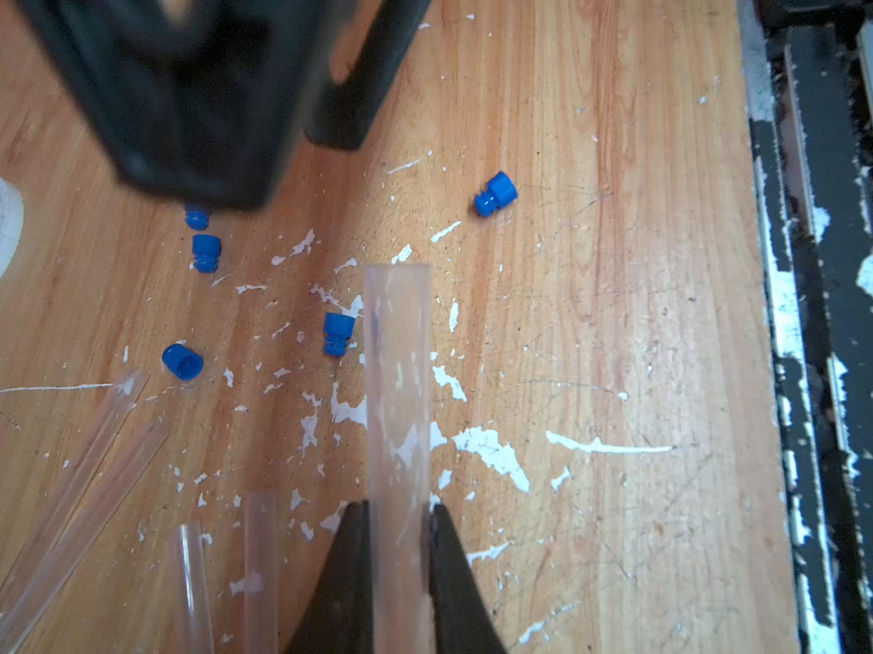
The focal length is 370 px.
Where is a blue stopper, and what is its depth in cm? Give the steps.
Pixel: (500, 194)
Opposite edges: (477, 210), (511, 182)
Span in the image = √((511 − 477)² + (210 − 182)²) = 44 px
Actual span ≈ 2.2 cm
Distance = focal length × actual span / span in the image = 370 × 2.2 / 44 = 18.5 cm
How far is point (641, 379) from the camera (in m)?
0.166
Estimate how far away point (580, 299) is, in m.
0.181
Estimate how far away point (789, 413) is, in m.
0.150
